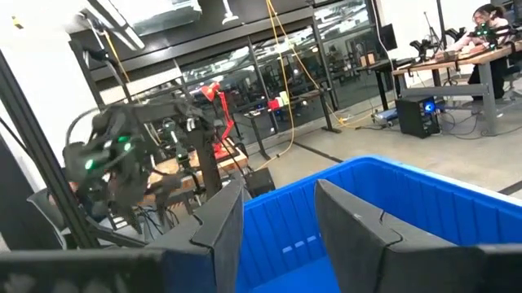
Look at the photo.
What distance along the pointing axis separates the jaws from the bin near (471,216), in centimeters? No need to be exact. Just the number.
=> 23
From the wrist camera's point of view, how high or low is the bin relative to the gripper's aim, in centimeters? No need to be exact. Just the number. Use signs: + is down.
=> 18
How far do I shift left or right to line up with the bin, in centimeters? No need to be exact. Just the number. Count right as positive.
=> 30
